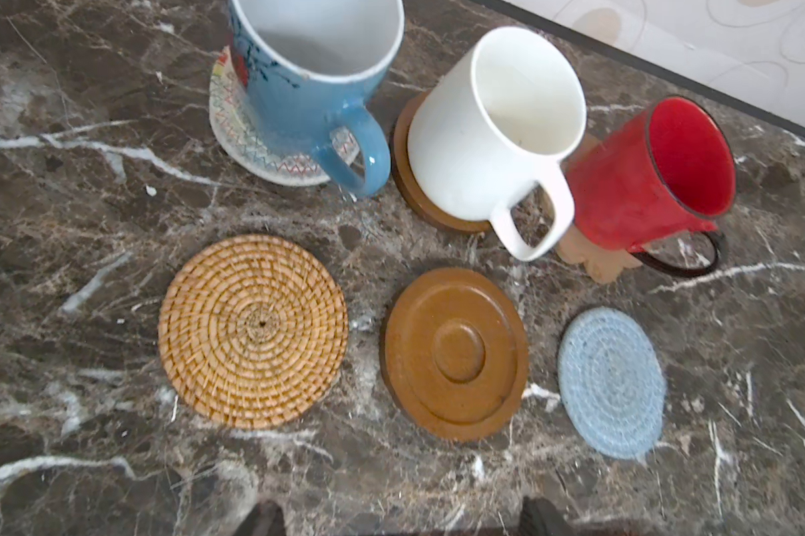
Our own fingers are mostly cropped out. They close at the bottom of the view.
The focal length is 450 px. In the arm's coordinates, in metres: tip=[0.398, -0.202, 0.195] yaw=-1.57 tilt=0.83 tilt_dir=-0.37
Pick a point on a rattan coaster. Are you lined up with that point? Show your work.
Rattan coaster: at (251, 331)
Spot straight below the gripper: (278, 461)
Gap right in the image ≈ -0.021 m
Gap up in the image ≈ 0.068 m
Image right, in the arm's axes = (cos(yaw), sin(yaw)) = (cos(-1.57), sin(-1.57)) = (0.001, -1.000)
Image up, in the arm's axes = (-sin(yaw), cos(yaw)) = (1.000, 0.001)
Move = gap right × image right + gap up × image up = -0.021 × (0.001, -1.000) + 0.068 × (1.000, 0.001) = (0.068, 0.021) m
Goal = tip + move = (0.398, -0.202) + (0.068, 0.021) = (0.466, -0.181) m
Distance to move = √(0.068² + 0.021²) = 0.071 m
Lined up (within 0.02 m)? 0.071 ≥ 0.02, so no
